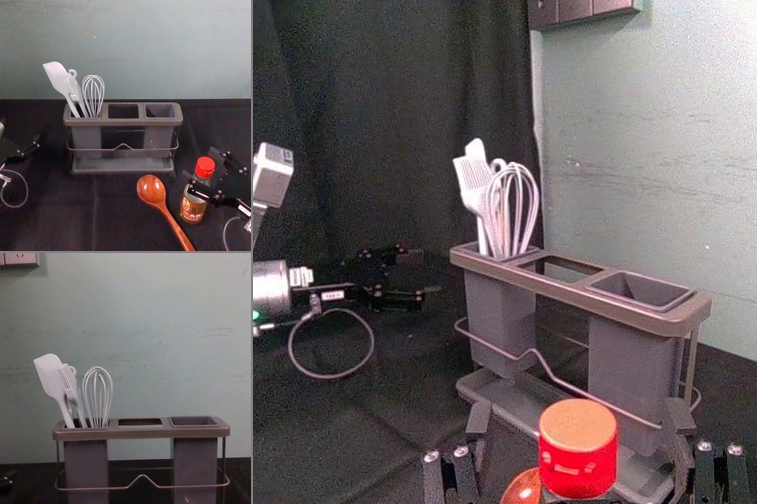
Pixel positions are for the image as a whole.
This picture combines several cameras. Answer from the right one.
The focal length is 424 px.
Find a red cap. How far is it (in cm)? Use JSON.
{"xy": [576, 449], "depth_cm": 13.9}
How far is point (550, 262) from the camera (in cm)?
38.8
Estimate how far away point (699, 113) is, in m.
0.758
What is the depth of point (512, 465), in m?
0.358
